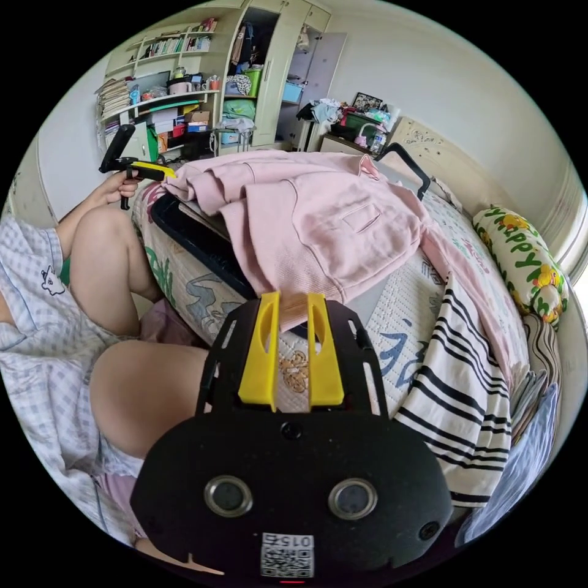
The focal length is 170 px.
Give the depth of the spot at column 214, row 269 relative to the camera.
The camera is 0.203 m from the spot at column 214, row 269.
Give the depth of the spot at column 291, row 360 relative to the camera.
The camera is 0.201 m from the spot at column 291, row 360.
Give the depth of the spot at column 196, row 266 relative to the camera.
The camera is 0.238 m from the spot at column 196, row 266.
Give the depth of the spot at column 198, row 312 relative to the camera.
The camera is 0.266 m from the spot at column 198, row 312.
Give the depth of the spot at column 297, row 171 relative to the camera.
The camera is 0.341 m from the spot at column 297, row 171.
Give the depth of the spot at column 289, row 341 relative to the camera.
The camera is 0.203 m from the spot at column 289, row 341.
